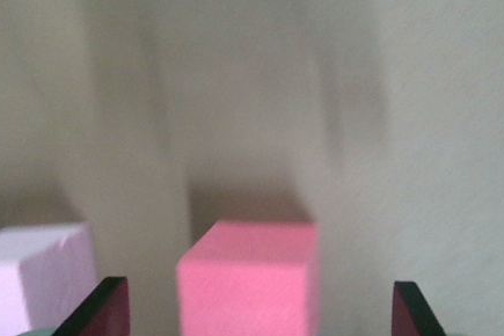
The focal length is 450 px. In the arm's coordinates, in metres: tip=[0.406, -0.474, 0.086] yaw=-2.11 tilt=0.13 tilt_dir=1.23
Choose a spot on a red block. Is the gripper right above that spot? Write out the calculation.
Red block: at (249, 298)
Where the gripper would land: (271, 279)
Error right in the image ≈ -0.009 m
Error up in the image ≈ -0.008 m
Image right, in the arm's axes = (cos(yaw), sin(yaw)) = (cos(-2.11), sin(-2.11)) = (-0.513, -0.858)
Image up, in the arm's axes = (-sin(yaw), cos(yaw)) = (0.858, -0.513)
Move = error right * image right + error up * image up = -0.009 * (-0.513, -0.858) + (-0.008) * (0.858, -0.513) = (-0.002, 0.012) m
Target = tip + move = (0.406, -0.474) + (-0.002, 0.012) = (0.404, -0.462) m
Length of the move = sqrt((-0.002)^2 + 0.012^2) = 0.012 m
Lined up (within 0.02 m)? 0.012 < 0.02, so yes
